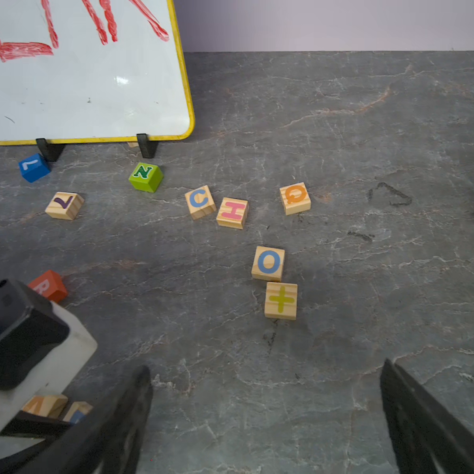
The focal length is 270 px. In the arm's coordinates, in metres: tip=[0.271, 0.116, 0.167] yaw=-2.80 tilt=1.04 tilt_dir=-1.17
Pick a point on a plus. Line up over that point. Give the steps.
Plus: pixel (280, 300)
Where the gripper would land: (283, 401)
Gap right in the picture ~ 0.001 m
Gap up in the picture ~ 0.076 m
Picture right, in the arm's axes = (cos(yaw), sin(yaw)) = (cos(-2.80), sin(-2.80)) = (-0.942, -0.335)
Picture up, in the arm's axes = (-sin(yaw), cos(yaw)) = (0.335, -0.942)
Move = gap right * picture right + gap up * picture up = 0.001 * (-0.942, -0.335) + 0.076 * (0.335, -0.942) = (0.025, -0.072) m
Target = tip + move = (0.271, 0.116) + (0.025, -0.072) = (0.296, 0.044) m
Distance to move = sqrt(0.025**2 + (-0.072)**2) = 0.076 m
Already lined up (within 0.02 m)? 0.076 >= 0.02, so no
